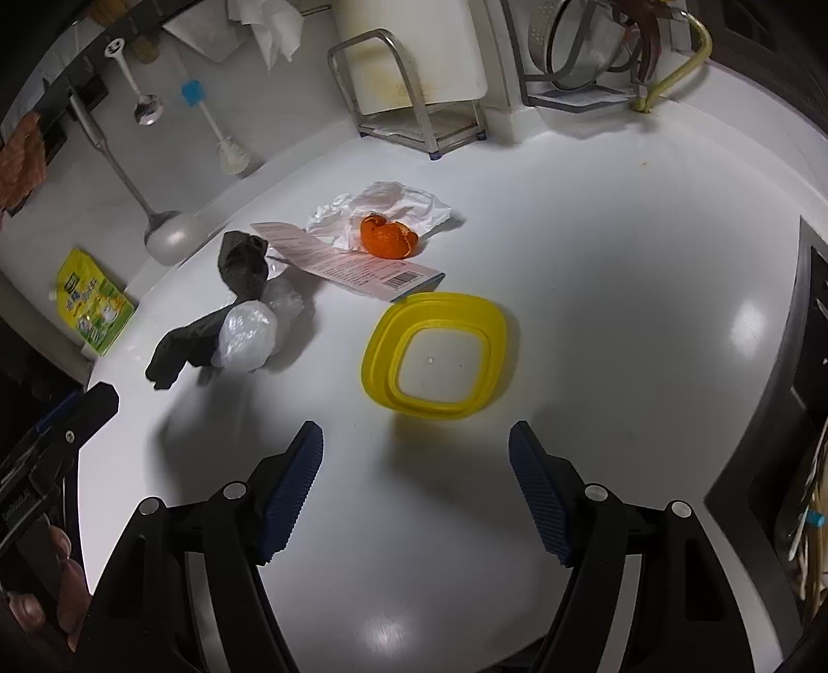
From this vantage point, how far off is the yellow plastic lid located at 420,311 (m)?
Its depth is about 0.18 m.
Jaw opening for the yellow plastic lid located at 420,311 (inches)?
I'd put it at 3 in.
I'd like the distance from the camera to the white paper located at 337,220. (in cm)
Looks like 22 cm.
